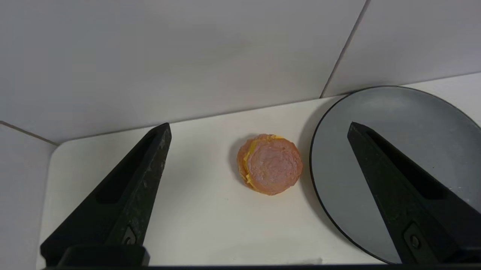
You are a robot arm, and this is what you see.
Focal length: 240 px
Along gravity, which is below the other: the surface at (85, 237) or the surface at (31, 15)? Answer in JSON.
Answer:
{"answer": "surface at (31, 15)"}
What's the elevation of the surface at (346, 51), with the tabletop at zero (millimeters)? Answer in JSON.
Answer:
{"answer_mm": 103}
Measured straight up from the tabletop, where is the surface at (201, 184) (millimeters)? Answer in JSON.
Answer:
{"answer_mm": 0}
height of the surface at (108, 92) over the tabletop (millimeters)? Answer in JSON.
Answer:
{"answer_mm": 100}
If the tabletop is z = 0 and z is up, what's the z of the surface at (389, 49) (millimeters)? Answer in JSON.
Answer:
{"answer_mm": 92}
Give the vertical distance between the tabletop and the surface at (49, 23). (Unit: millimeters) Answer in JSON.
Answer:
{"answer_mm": 198}
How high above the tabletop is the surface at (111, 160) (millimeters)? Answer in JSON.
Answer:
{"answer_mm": 0}
